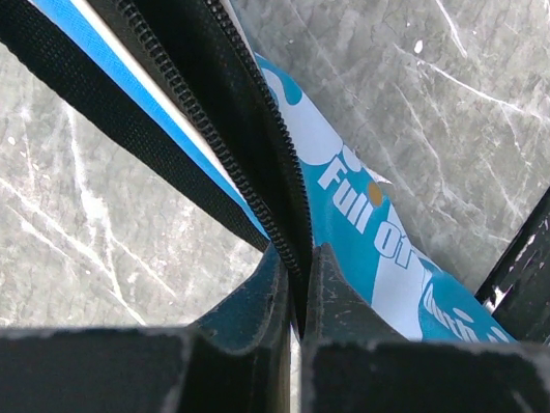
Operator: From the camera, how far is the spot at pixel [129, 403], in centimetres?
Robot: 3.2 centimetres
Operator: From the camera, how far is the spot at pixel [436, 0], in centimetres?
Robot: 27.1 centimetres
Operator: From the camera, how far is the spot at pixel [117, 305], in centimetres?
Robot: 32.0 centimetres
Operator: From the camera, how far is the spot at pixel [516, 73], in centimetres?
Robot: 27.9 centimetres
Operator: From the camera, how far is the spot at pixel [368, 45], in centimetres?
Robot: 27.8 centimetres
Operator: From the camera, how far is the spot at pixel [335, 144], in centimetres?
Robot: 19.7 centimetres
